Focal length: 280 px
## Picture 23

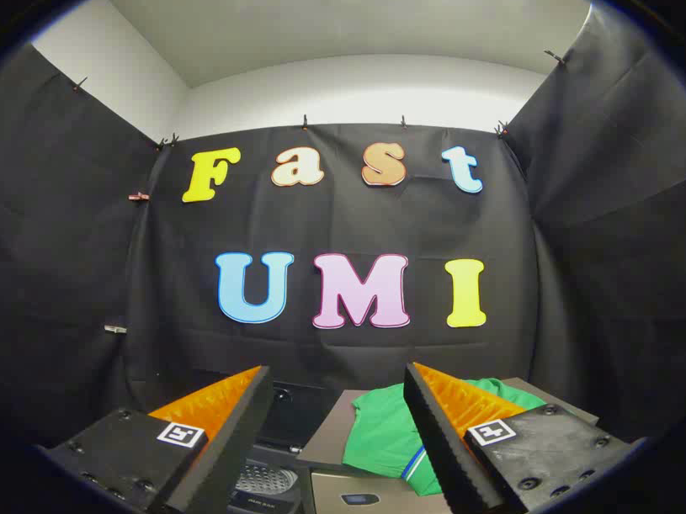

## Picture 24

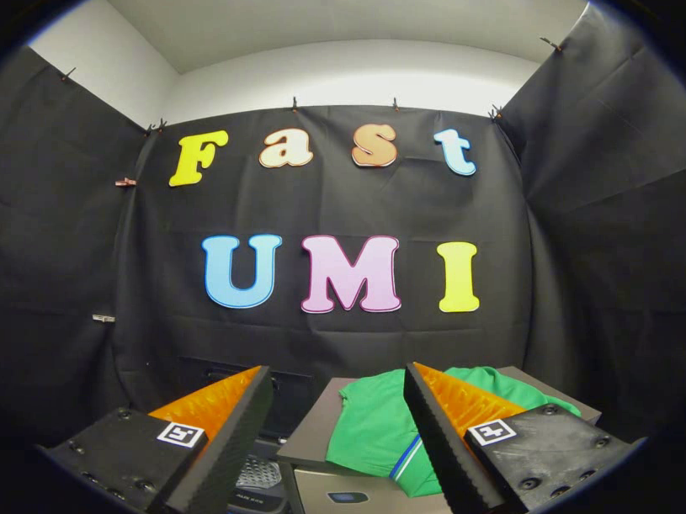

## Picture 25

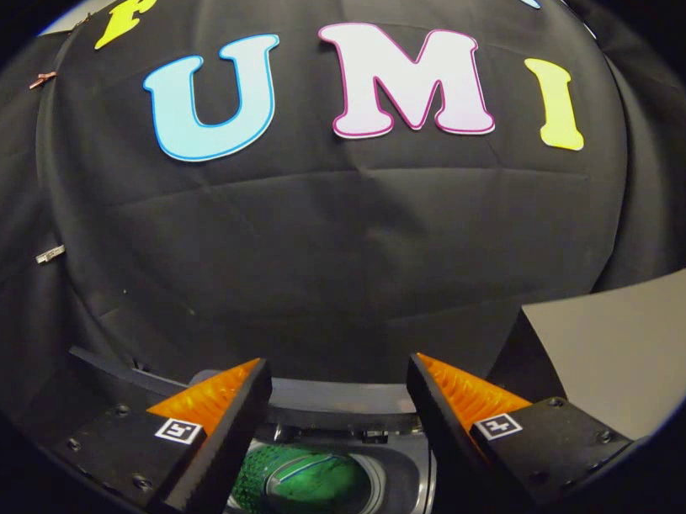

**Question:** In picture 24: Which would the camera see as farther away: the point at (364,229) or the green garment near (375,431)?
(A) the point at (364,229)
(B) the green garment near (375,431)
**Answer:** A

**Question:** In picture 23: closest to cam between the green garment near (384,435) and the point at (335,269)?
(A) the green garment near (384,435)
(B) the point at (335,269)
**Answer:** A

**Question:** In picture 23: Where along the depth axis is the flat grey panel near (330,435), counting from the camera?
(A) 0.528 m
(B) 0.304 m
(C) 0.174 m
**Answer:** B

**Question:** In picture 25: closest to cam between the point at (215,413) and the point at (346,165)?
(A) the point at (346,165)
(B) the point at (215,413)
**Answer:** B

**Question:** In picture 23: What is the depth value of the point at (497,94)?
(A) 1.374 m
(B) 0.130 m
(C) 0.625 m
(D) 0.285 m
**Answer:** A

